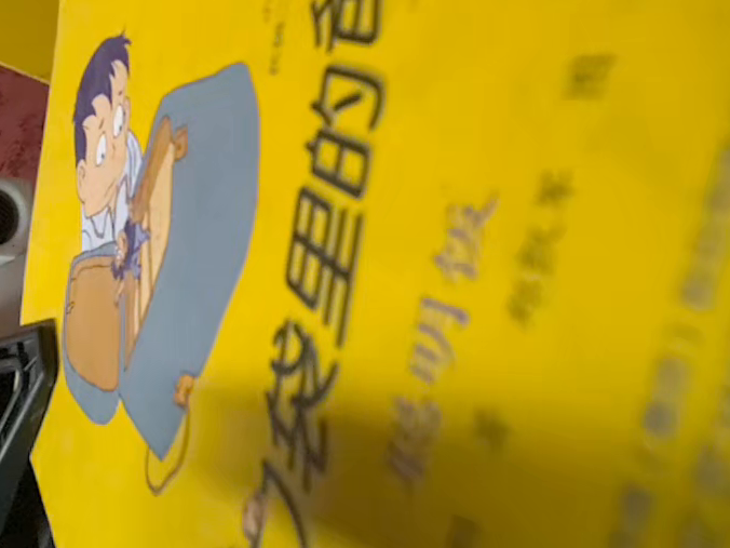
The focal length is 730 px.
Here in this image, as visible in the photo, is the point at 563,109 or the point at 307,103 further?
the point at 307,103

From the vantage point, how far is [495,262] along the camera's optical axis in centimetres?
6.9

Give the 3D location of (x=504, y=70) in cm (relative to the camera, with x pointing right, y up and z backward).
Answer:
(1.1, 1.6, -6.8)

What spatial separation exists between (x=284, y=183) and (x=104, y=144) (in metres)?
0.081

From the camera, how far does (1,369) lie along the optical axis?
0.632 feet

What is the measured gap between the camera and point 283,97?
0.098 m

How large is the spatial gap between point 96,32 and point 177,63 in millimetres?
57

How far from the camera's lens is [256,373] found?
3.90 inches

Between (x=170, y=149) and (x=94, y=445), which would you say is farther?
(x=94, y=445)

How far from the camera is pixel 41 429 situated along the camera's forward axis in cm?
18.5

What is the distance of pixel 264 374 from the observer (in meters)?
0.098

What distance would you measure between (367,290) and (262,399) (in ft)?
0.080

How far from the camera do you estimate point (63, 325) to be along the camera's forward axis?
0.579 ft

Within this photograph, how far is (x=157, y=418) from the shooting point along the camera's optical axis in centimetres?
12.2

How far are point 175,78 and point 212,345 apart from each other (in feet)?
0.156

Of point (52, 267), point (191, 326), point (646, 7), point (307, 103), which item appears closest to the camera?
point (646, 7)

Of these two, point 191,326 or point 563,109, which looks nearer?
point 563,109

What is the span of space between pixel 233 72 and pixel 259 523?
61 millimetres

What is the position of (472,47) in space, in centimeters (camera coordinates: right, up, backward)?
(0.9, 1.9, -7.1)

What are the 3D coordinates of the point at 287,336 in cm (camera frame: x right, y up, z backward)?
(-1.0, -0.7, -9.3)

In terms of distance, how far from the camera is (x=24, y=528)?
0.719 feet

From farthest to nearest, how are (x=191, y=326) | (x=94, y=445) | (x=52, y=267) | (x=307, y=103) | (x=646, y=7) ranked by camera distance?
1. (x=52, y=267)
2. (x=94, y=445)
3. (x=191, y=326)
4. (x=307, y=103)
5. (x=646, y=7)

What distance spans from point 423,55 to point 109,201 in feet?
0.329
